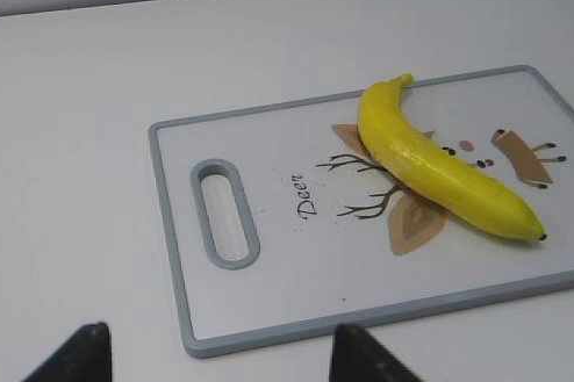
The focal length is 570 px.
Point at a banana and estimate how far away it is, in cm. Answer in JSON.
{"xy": [437, 175], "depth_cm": 41.4}
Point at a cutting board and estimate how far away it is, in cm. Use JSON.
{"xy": [335, 247], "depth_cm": 42.0}
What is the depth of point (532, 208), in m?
0.436
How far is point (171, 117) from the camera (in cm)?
52.6
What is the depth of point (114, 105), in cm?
54.2
